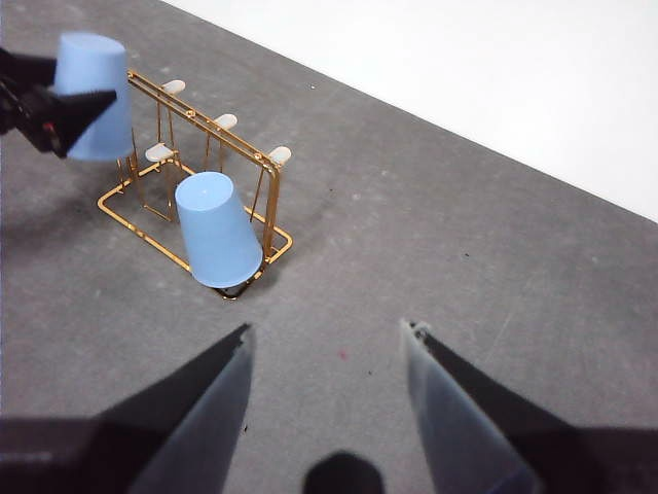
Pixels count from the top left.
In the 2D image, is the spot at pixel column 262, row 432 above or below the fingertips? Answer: below
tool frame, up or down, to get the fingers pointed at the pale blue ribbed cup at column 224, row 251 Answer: down
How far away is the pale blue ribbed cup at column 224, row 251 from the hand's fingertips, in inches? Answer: 13.7 in
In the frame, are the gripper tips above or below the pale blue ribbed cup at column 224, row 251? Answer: below
